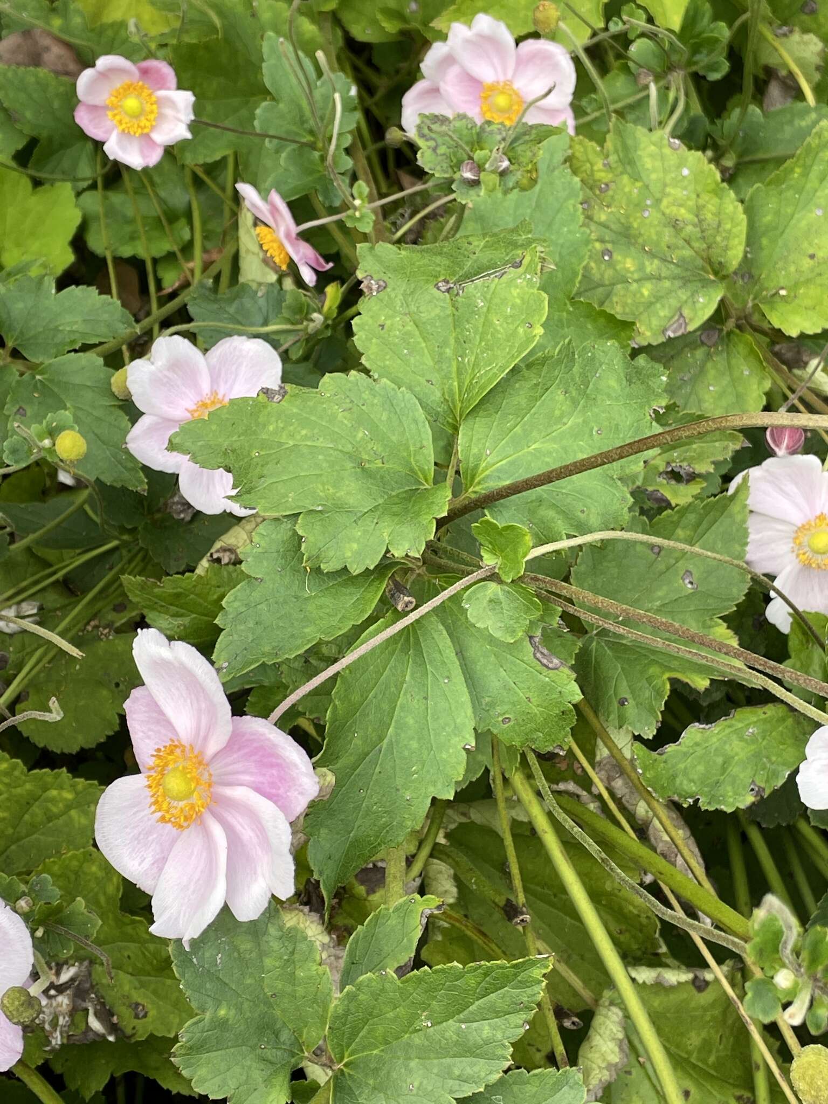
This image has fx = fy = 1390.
How far off is the slender flower stem seen at (521,897) from whoever took this picture? Give it in centimeters.
About 34 centimetres.
Judging by the image, how wide do you think the drooping flower seen at (201,797) is? Give it in centimeters.
About 6 centimetres.
How long would the white and pink petal seen at (253,850) be if I held it up to a ruler? Give it in centimeters.
About 3 centimetres.
Planning a pinch grasp on the leaf with holes seen at (331,467): how wide is it? Give it in centimeters.
About 4 centimetres.
I need the width of the yellow stamen ring seen at (179,785). Give it in centimeters.
About 2 centimetres.
how far away is the yellow stamen ring seen at (179,785) from the camera in this shot
Give it in centimeters.
About 29 centimetres.
